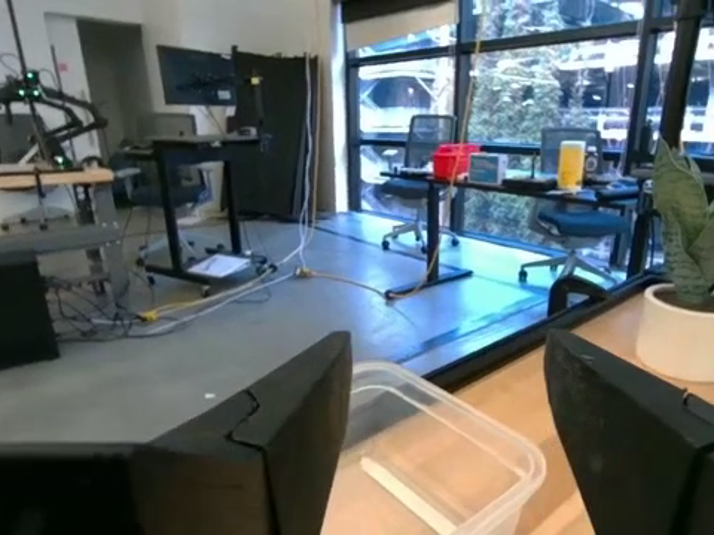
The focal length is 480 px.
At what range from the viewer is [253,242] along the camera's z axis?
4.282m

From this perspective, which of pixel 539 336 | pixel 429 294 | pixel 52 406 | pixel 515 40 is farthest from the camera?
pixel 515 40

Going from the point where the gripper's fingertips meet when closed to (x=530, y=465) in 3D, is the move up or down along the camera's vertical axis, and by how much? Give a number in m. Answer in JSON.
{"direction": "down", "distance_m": 0.091}

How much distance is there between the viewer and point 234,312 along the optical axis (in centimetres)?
284.1

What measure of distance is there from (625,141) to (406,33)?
2350 millimetres

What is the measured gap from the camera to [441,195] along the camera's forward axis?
3.080 metres

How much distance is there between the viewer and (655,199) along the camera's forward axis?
454 millimetres

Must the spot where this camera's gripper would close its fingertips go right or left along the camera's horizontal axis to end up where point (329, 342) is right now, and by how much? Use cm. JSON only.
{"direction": "left", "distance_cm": 2.7}

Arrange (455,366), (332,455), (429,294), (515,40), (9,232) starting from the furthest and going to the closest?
(515,40) > (429,294) > (9,232) > (455,366) > (332,455)

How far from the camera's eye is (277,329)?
8.623 feet

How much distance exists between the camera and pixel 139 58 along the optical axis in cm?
440.4

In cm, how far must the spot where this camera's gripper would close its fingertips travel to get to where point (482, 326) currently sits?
261.7

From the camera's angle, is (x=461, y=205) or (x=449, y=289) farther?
(x=461, y=205)

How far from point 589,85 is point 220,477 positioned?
4.031 meters

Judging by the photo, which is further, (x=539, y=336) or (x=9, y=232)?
(x=9, y=232)

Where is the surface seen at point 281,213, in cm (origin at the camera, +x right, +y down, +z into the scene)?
(-72.4, -53.2, 483.8)

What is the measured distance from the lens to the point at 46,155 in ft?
8.497

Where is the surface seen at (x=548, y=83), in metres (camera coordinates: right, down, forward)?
(1.502, -1.447, 3.651)

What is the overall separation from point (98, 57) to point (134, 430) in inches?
143.18

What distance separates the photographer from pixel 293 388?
0.253 ft

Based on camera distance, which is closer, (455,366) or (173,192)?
(455,366)

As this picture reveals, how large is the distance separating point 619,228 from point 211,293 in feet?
8.199

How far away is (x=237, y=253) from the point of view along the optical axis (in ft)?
11.716

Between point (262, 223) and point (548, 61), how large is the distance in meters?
3.032

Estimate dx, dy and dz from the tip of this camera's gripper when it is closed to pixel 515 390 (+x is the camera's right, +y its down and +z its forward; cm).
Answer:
(13.1, 9.8, 34.3)

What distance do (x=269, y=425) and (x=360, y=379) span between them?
30.6 centimetres

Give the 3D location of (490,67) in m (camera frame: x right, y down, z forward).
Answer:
(1.135, -1.705, 4.008)
